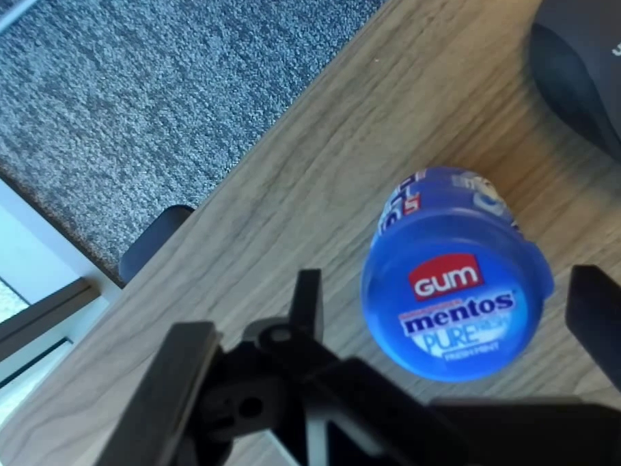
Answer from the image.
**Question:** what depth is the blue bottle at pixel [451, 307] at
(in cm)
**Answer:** 14.0 centimeters

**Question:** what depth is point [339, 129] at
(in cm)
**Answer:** 23.3 centimeters

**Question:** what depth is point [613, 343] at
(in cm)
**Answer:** 12.9 centimeters

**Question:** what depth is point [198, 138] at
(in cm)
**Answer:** 104.9 centimeters

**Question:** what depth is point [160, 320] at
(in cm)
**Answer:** 28.9 centimeters

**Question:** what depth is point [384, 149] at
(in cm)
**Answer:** 23.0 centimeters

